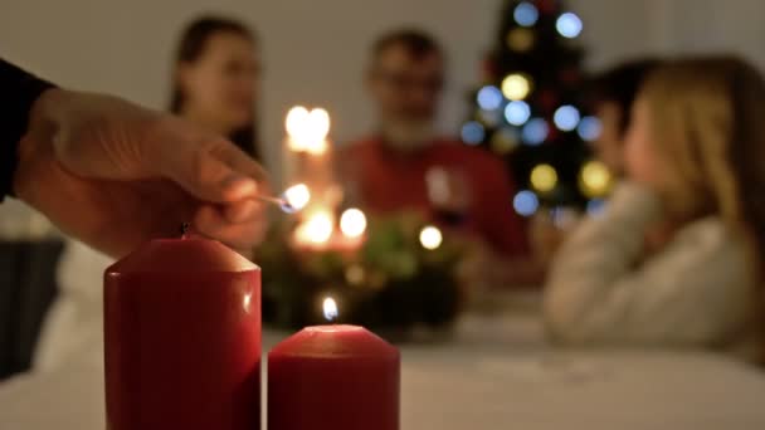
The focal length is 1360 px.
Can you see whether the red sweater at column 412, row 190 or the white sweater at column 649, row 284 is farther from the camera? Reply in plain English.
The red sweater is more distant.
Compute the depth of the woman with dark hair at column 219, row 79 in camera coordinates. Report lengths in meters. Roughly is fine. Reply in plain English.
3.0 m or so.
